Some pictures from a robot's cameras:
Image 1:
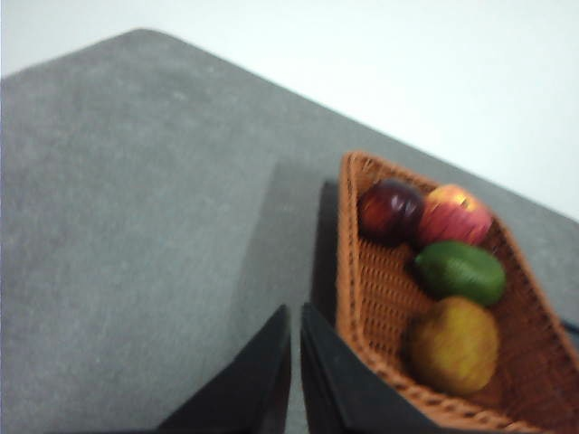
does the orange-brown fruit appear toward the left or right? Right.
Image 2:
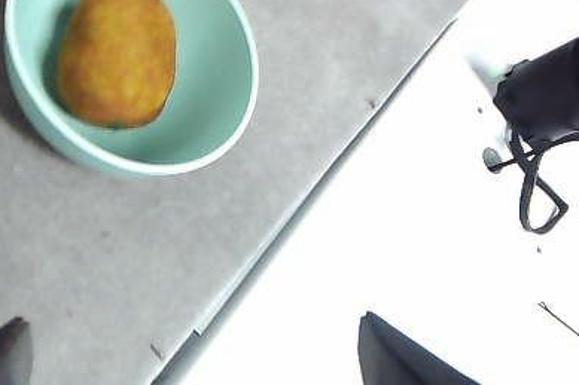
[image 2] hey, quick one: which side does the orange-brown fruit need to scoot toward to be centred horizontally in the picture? Right.
